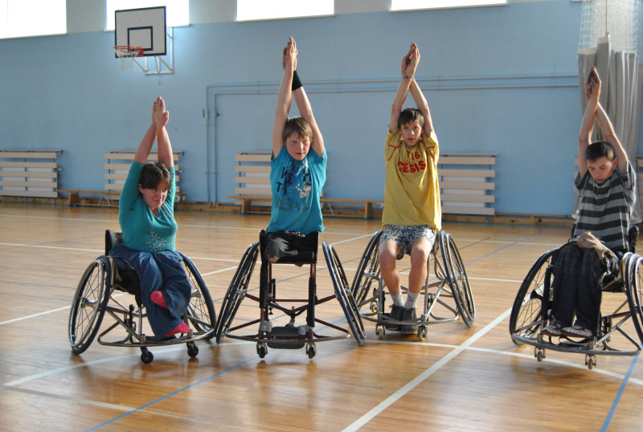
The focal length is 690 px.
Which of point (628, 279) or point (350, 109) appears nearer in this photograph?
point (628, 279)

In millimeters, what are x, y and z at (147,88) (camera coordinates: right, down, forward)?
(-2796, -2041, 11016)

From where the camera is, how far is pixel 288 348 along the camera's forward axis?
2.80 metres

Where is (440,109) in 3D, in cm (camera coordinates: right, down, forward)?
(160, -144, 927)

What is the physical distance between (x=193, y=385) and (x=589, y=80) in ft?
6.93

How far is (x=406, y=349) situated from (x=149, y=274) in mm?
1170

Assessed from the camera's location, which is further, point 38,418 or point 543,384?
point 543,384

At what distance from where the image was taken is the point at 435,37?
9242mm

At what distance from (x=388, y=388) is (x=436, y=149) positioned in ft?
4.47

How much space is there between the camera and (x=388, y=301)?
14.1 feet

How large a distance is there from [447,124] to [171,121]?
4357 millimetres

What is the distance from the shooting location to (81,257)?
5848 millimetres

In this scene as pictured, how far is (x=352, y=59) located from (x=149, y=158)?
3.76 m

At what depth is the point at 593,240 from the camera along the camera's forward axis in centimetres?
273

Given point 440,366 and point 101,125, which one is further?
point 101,125

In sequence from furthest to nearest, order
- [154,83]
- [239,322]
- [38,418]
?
[154,83], [239,322], [38,418]

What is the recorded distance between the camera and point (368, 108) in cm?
969

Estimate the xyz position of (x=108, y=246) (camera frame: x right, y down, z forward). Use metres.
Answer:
(-0.92, 0.13, 2.96)

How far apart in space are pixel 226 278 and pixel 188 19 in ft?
22.7

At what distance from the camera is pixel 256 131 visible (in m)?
10.4

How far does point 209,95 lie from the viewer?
34.8ft

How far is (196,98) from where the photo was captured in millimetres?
10703

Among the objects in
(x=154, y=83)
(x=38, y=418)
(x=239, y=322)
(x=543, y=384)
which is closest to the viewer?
(x=38, y=418)
